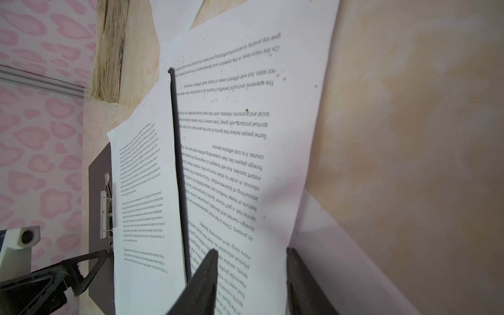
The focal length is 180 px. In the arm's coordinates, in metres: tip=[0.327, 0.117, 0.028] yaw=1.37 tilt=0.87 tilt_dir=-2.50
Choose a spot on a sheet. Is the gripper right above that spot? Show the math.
Sheet: pixel (149, 274)
Going straight down, the gripper lands at: (268, 247)
Gap right in the picture ~ -0.169 m
Gap up in the picture ~ -0.071 m
Picture right, in the arm's axes = (cos(yaw), sin(yaw)) = (cos(1.37), sin(1.37)) = (0.199, 0.980)
Picture up, in the arm's axes = (-sin(yaw), cos(yaw)) = (-0.980, 0.199)
Move = gap right * picture right + gap up * picture up = -0.169 * (0.199, 0.980) + (-0.071) * (-0.980, 0.199) = (0.036, -0.180) m
Goal = tip + move = (0.327, 0.117) + (0.036, -0.180) = (0.363, -0.063) m
Length of the move = sqrt(0.036**2 + (-0.180)**2) = 0.184 m
Lined up (within 0.02 m)? 0.184 >= 0.02, so no
